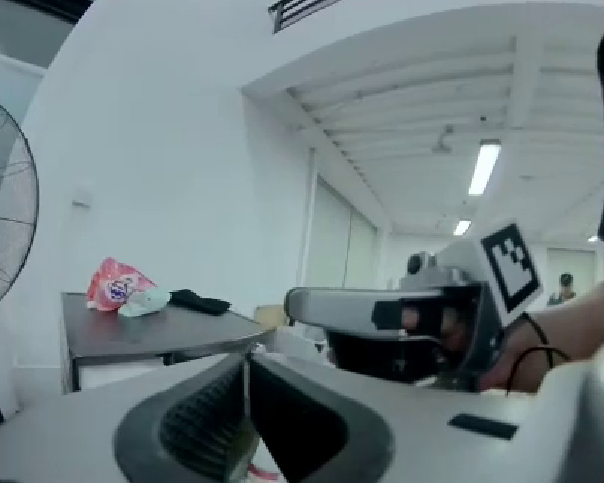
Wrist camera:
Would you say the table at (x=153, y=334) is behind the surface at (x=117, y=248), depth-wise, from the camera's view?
No.
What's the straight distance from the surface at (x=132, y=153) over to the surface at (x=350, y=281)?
The distance is about 4.20 metres.
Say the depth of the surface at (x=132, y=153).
0.92 metres, roughly.
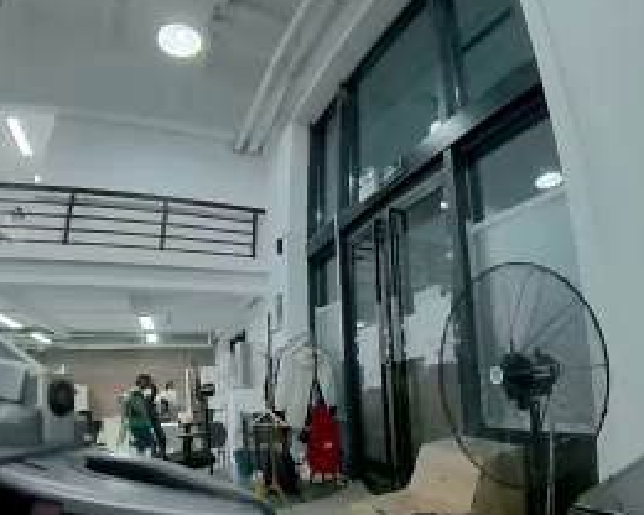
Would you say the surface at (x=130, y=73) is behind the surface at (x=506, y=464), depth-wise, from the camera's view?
Yes.
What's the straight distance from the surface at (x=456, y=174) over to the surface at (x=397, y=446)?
The distance is about 2.05 metres.
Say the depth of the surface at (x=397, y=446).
2.55 metres, roughly.
